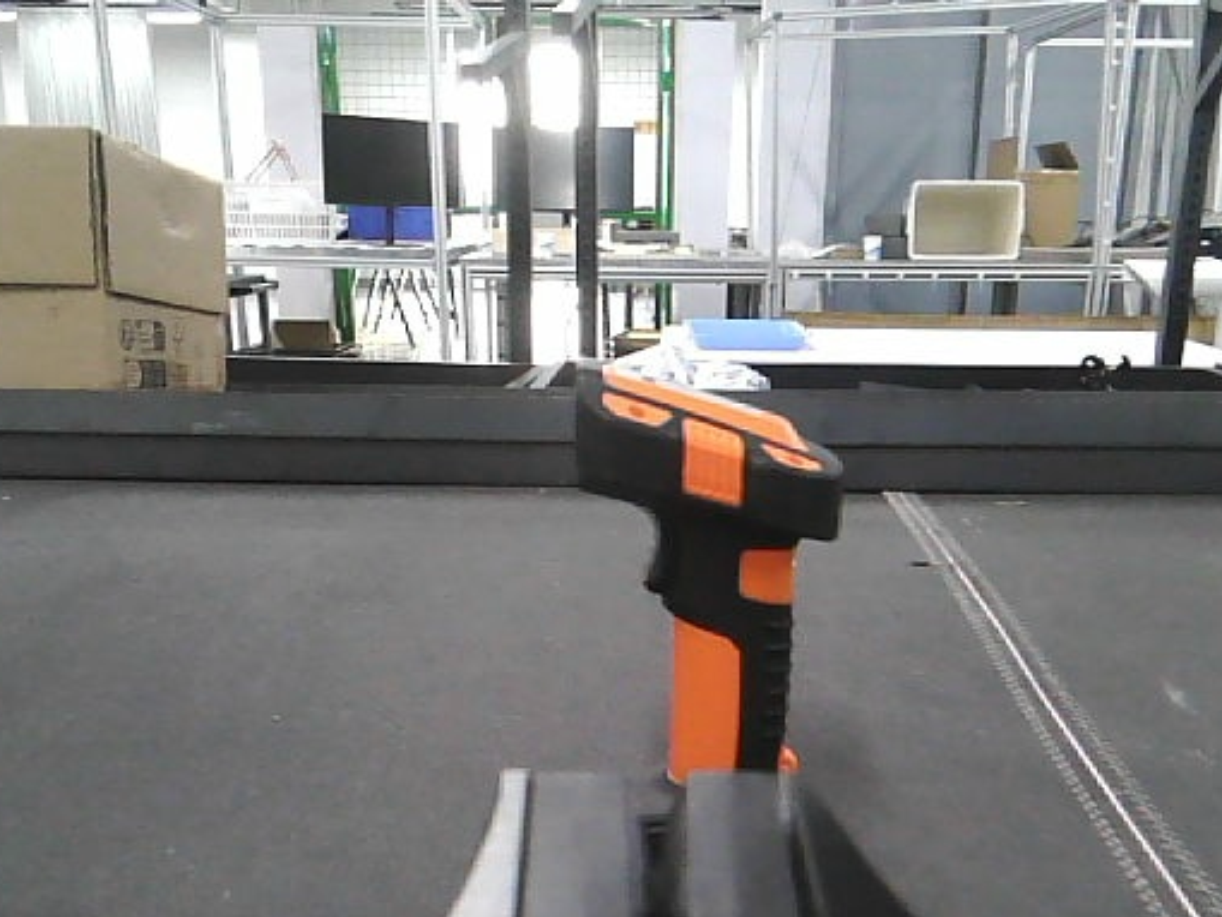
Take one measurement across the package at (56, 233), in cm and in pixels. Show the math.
Physical size ≈ 21.4 cm
Edge pixels: (56, 128), (56, 385)
Size in the image = 385 − 128 = 257 px
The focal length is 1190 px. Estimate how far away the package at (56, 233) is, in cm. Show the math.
Distance from the camera = focal length × physical size ÷ size in the image = 1190 × 21.4 ÷ 257 = 99.1 cm
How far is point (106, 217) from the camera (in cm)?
102.4
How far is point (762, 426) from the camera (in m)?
0.403
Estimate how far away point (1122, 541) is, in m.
0.868
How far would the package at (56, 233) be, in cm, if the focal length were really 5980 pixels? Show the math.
Distance from the camera = focal length × physical size ÷ size in the image = 5980 × 21.4 ÷ 257 = 497.9 cm
